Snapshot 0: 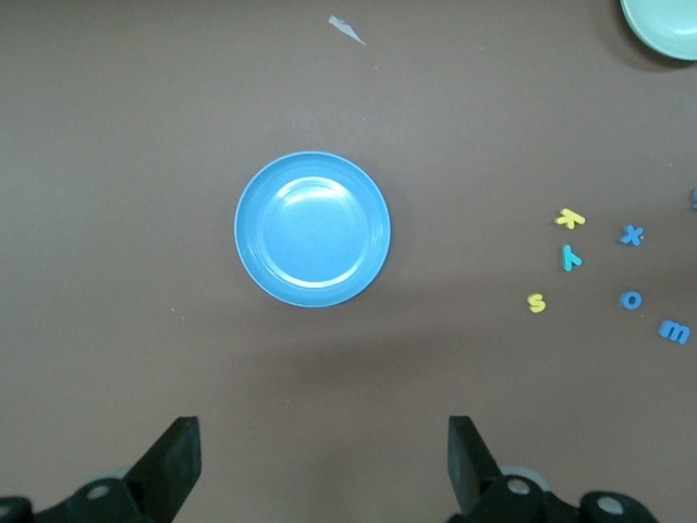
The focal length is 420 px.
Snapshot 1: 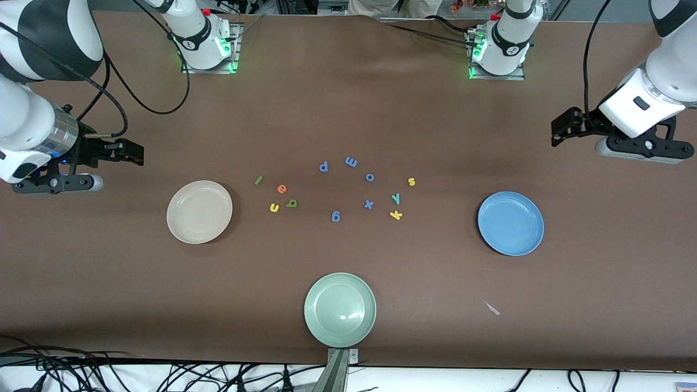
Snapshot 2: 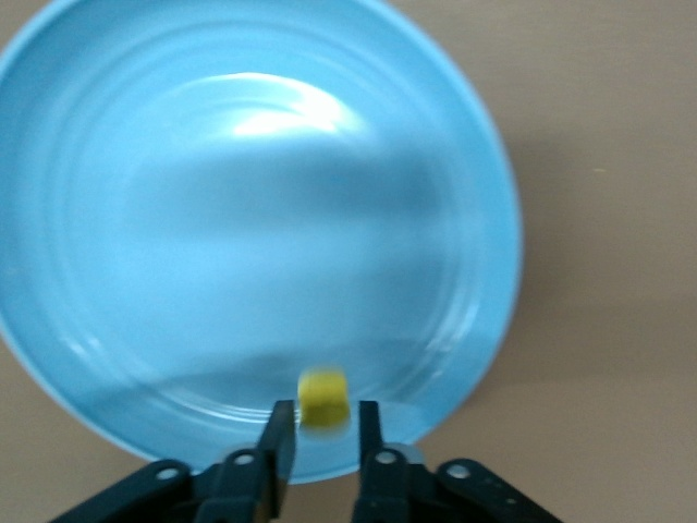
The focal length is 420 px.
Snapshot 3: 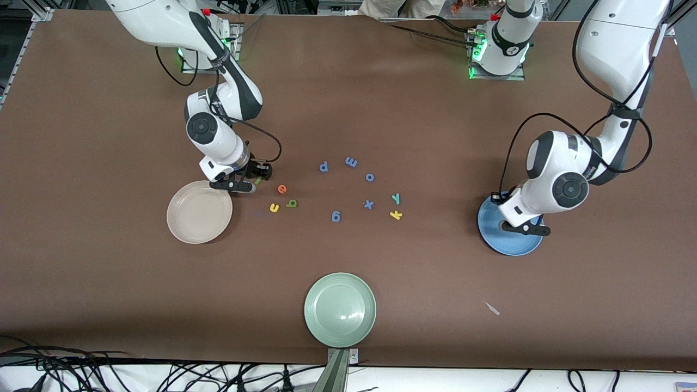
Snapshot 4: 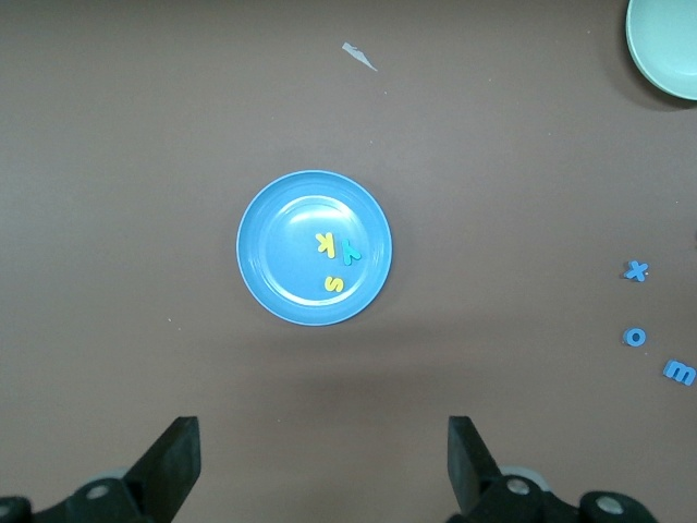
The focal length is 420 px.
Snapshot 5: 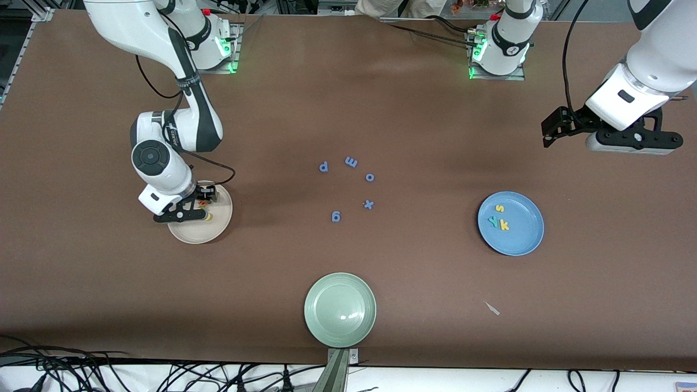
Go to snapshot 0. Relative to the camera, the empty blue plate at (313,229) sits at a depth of 54.9 cm.
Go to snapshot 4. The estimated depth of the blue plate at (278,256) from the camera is 55.2 cm.
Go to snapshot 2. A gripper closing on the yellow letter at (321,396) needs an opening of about 1.7 cm.
